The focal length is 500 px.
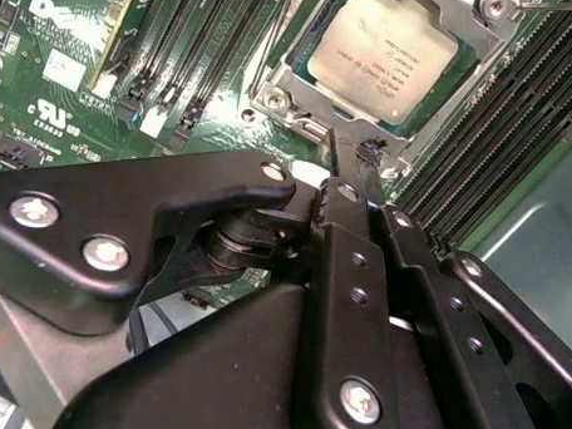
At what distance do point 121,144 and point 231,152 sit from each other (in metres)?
0.102

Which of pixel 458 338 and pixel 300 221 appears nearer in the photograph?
pixel 458 338

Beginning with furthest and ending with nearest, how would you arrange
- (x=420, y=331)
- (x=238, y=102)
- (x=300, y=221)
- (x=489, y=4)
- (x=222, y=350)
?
(x=238, y=102)
(x=489, y=4)
(x=300, y=221)
(x=420, y=331)
(x=222, y=350)

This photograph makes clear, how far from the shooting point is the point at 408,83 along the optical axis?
0.175 metres

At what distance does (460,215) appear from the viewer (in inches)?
8.29

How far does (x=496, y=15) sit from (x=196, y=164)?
12.3 cm

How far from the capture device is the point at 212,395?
0.205 ft

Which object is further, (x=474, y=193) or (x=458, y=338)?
(x=474, y=193)

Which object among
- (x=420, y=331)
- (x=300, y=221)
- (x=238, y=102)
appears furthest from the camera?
(x=238, y=102)

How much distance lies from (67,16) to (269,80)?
7.4 cm

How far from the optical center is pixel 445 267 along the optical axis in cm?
12.0

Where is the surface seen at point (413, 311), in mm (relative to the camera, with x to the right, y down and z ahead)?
(25, 19, 97)

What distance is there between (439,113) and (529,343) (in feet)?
0.331

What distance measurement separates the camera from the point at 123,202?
8.1cm

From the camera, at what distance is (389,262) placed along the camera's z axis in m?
0.111

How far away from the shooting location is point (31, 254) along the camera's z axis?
0.065 meters

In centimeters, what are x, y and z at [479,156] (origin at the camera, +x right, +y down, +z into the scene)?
(7.8, -2.3, 19.6)

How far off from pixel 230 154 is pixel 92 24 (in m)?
0.100

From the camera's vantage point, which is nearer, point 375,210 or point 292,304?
point 292,304

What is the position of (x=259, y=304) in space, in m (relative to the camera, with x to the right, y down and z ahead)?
(-0.004, 0.014, 0.081)

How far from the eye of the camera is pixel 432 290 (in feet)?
0.312

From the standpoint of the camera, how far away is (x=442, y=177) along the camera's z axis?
20.4 centimetres
